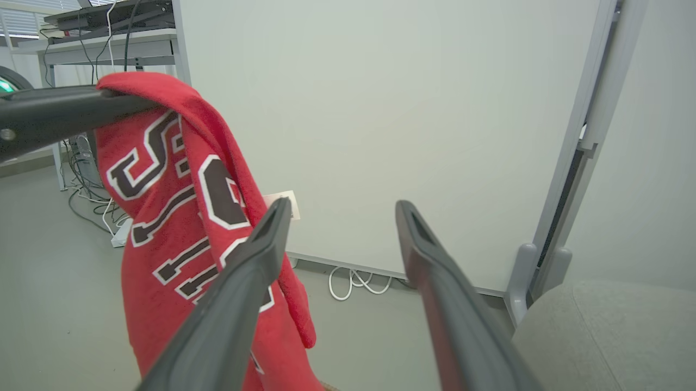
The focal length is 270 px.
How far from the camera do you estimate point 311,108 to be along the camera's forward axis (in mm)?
687

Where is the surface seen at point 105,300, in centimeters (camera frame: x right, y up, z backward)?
(-73.5, -32.4, -78.7)

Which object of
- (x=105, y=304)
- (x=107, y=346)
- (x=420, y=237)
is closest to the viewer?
(x=420, y=237)

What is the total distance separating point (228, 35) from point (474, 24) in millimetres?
592

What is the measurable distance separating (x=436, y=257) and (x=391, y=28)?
2.053ft

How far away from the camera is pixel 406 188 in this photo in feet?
2.27

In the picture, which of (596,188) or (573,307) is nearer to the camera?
(573,307)

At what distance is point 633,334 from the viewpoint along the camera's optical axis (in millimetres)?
283

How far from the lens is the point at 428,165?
65.5cm

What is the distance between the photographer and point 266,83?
27.48 inches

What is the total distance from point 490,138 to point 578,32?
0.25 metres

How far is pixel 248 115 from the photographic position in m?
0.75

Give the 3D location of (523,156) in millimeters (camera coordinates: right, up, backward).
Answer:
(401, 87, -587)

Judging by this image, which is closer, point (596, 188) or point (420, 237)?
point (420, 237)

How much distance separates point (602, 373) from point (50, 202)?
2262mm

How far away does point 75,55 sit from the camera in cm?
112.4

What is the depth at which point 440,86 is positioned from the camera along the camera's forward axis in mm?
584

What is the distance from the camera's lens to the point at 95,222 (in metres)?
1.22

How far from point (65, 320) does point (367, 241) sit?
89.0 centimetres

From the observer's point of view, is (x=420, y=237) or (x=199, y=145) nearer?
(x=420, y=237)

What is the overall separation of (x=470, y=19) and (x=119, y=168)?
63.6 centimetres

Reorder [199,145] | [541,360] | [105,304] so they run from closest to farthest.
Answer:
[199,145] → [541,360] → [105,304]

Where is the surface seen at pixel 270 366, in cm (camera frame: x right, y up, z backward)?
(-3.8, -8.7, -13.3)
